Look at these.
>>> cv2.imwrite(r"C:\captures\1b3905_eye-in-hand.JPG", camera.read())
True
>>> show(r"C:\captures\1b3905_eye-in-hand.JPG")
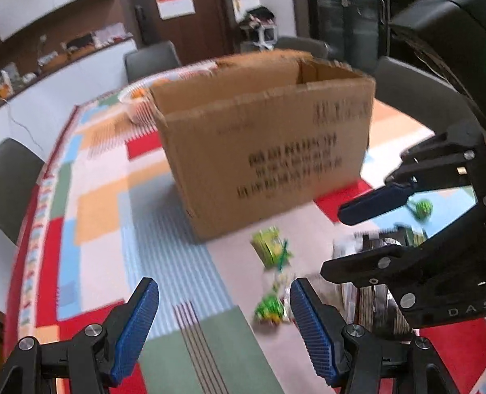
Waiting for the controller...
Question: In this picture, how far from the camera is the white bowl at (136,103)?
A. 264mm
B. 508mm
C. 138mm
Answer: B

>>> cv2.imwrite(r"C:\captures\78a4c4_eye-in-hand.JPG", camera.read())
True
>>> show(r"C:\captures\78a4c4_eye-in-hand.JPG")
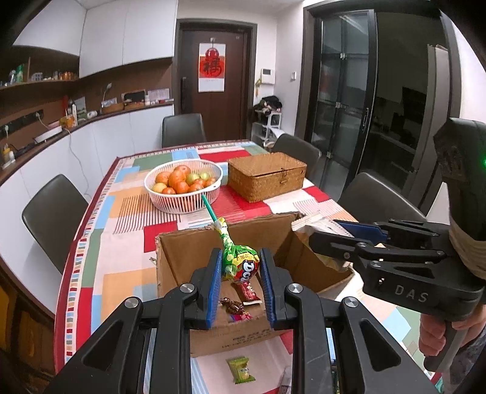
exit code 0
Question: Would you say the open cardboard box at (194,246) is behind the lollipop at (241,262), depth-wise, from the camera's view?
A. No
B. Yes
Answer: B

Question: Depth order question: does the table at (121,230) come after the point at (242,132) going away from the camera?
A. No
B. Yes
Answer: A

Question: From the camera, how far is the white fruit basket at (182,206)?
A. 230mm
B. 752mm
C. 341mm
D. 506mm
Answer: D

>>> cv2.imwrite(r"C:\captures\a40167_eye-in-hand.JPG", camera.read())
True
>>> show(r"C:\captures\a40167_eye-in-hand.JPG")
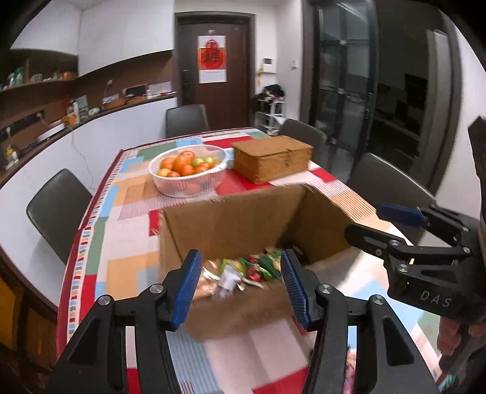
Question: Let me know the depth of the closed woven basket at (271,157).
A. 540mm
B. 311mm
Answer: A

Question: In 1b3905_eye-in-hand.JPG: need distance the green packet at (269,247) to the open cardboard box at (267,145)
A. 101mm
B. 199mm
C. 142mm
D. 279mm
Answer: A

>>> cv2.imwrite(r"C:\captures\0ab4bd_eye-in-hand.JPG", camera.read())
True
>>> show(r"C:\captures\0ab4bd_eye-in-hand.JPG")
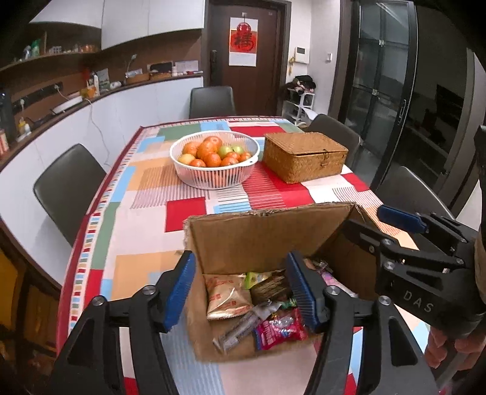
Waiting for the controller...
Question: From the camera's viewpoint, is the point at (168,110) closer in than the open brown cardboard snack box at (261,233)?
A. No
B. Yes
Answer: A

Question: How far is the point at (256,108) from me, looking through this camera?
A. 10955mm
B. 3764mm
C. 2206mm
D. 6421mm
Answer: C

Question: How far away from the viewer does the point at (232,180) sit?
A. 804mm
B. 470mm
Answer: B

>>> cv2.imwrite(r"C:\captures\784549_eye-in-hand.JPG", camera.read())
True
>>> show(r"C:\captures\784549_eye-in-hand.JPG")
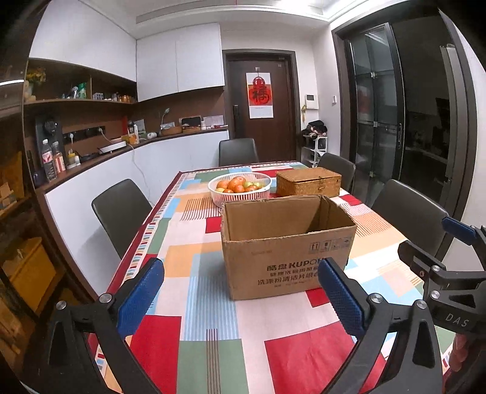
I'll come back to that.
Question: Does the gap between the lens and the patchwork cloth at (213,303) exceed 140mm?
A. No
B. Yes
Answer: B

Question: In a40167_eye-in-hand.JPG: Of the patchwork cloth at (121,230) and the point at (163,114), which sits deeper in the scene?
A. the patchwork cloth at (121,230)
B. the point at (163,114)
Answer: B

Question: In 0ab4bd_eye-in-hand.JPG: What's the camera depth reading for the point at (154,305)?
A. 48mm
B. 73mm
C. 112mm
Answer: B

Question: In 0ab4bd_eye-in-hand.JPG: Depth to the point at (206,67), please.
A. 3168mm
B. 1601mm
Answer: B

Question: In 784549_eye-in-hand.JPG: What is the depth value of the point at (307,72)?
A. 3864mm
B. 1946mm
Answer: B

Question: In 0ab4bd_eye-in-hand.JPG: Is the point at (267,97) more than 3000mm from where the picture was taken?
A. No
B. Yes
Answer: A

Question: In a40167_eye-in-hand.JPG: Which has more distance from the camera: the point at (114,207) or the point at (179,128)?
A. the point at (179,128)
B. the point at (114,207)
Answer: A

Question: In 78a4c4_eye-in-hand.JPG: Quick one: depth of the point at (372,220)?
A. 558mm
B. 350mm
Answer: A

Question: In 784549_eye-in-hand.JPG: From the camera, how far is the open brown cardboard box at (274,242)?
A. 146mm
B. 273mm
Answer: B

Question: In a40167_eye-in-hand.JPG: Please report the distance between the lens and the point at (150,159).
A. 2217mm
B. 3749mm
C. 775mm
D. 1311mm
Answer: C

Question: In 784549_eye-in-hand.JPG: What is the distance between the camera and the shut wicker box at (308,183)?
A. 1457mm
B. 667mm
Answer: B

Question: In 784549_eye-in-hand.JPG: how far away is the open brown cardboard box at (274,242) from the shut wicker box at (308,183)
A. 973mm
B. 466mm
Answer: B

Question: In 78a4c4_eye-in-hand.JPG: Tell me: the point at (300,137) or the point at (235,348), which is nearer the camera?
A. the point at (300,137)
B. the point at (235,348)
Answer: B

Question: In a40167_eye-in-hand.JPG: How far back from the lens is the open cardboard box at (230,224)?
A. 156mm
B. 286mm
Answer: B

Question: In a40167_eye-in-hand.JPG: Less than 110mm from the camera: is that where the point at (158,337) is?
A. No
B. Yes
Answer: B

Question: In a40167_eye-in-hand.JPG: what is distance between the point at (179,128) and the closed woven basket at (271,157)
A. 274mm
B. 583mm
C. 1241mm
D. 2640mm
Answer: C

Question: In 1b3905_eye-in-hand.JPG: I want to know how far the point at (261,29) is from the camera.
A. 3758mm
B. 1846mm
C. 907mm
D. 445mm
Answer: B

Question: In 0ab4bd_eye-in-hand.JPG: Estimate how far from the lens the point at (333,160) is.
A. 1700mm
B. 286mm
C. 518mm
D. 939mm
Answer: C

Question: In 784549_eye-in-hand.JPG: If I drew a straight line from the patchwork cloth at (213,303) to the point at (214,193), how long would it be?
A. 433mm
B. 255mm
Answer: A

